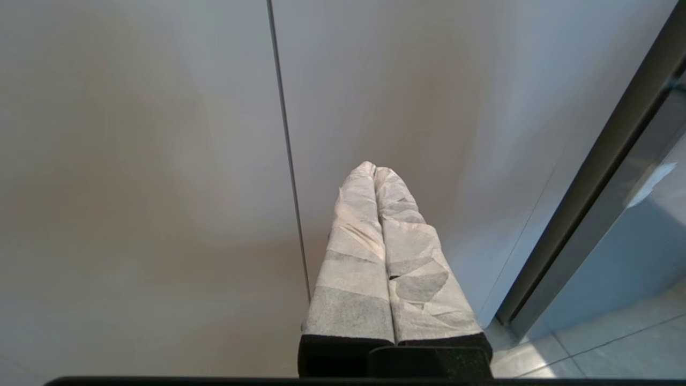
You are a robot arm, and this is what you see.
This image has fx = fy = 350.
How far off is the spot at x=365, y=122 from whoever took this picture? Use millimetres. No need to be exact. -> ~410 mm.
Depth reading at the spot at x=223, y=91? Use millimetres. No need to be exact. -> ~333 mm.
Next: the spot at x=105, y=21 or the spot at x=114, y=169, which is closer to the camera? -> The spot at x=105, y=21.
